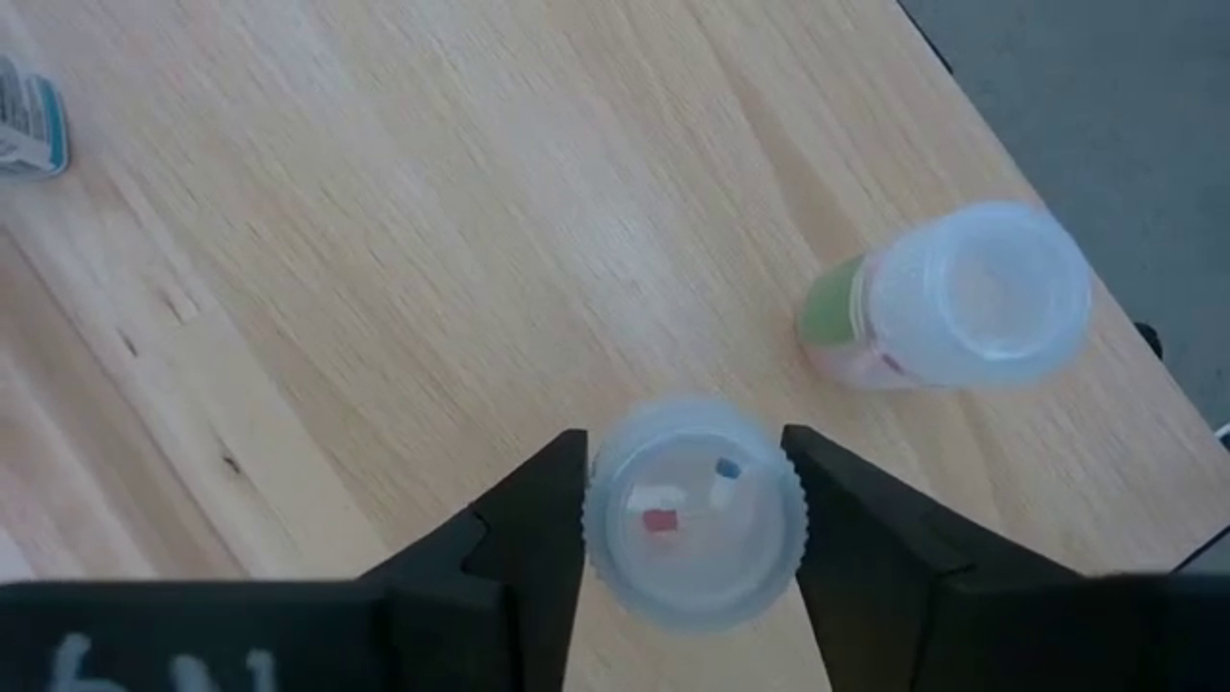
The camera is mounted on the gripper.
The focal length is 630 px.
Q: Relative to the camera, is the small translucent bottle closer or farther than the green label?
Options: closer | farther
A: closer
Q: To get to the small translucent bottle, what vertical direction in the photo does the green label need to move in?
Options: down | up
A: down
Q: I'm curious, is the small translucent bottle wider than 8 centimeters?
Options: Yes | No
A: No
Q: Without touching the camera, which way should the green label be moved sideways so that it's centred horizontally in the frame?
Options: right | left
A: left
